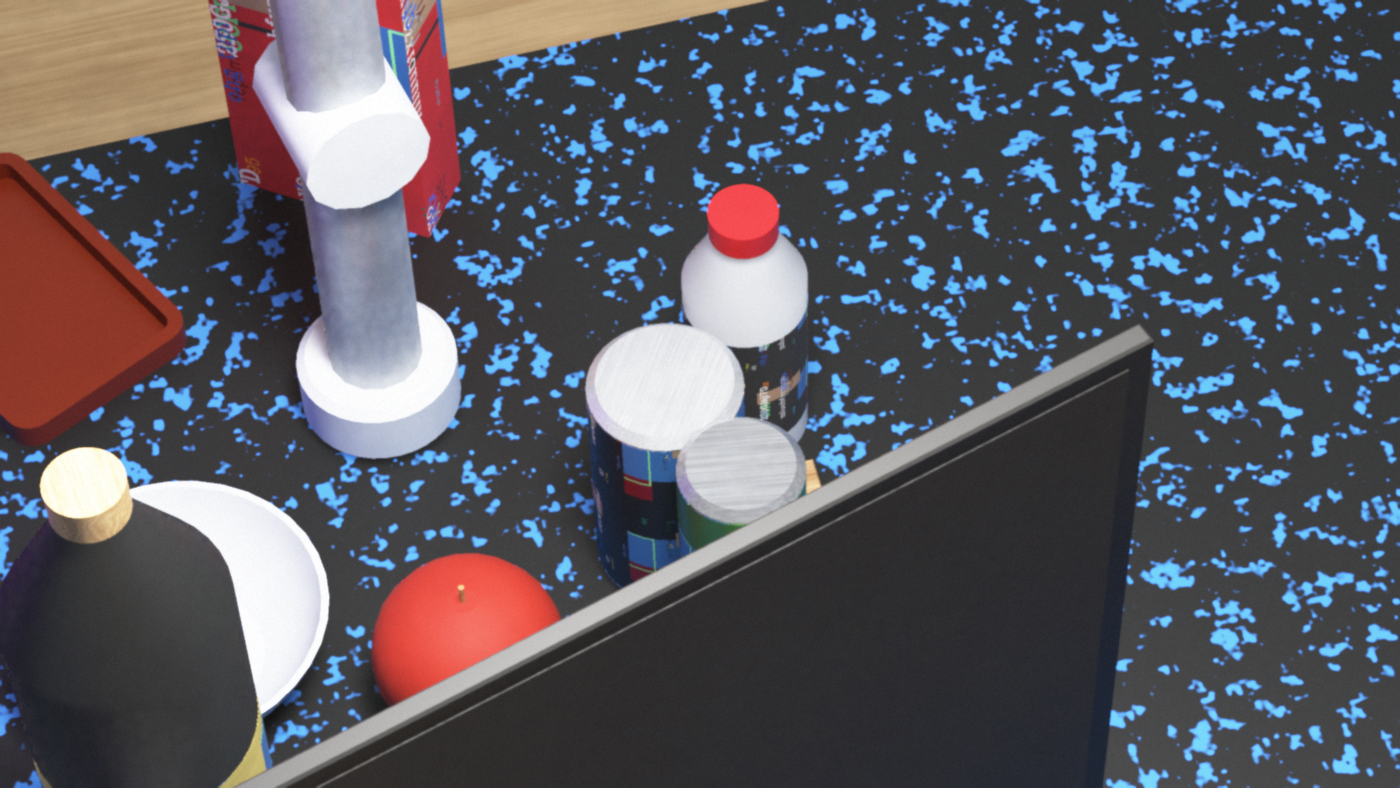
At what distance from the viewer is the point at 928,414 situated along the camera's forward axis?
1.79 meters

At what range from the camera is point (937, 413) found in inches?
70.36

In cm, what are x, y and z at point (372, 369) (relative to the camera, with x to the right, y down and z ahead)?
(-14.4, -1.1, 174.6)

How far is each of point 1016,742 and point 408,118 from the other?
1.322 ft

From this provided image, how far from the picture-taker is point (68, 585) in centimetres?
141.0

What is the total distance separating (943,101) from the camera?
189.6cm

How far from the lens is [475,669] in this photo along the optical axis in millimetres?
1161

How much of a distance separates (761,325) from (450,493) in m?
0.17

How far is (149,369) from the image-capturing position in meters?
1.81

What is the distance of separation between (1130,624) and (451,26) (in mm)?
1223

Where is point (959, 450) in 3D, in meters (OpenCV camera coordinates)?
(0.079, 0.017, 1.211)

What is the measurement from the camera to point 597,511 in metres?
1.71

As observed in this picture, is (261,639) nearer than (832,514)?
No

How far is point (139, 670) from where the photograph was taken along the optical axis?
1425 mm

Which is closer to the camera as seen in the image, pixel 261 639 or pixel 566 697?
pixel 566 697

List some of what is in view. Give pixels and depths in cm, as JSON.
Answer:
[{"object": "can", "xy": [649, 435], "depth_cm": 163.3}]

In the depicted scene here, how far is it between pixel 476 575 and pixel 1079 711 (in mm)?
350

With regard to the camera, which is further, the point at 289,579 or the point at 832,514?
the point at 289,579
